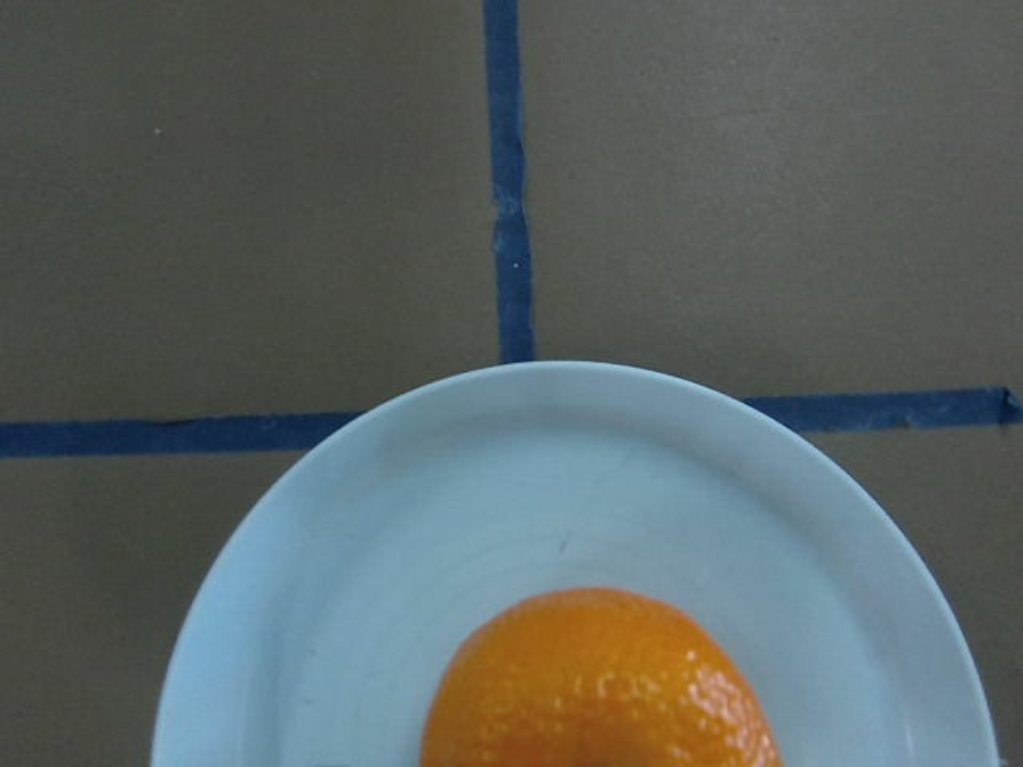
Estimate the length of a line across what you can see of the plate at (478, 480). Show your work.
Actual size ≈ 16.6 cm
Edges: (214, 564), (923, 564)
Apparent size = 923 − 214 = 709 px
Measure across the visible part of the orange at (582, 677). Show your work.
Actual size ≈ 7.0 cm
Edges: (443, 677), (742, 677)
Apparent size = 742 − 443 = 299 px
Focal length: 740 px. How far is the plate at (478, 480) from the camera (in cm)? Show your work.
Distance = focal length × actual size ÷ apparent size = 740 × 16.6 ÷ 709 = 17.3 cm
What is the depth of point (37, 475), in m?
0.204
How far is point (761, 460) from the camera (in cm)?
17.9
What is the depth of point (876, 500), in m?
0.190
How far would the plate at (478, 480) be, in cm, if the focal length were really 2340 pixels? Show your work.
Distance = focal length × actual size ÷ apparent size = 2340 × 16.6 ÷ 709 = 54.8 cm
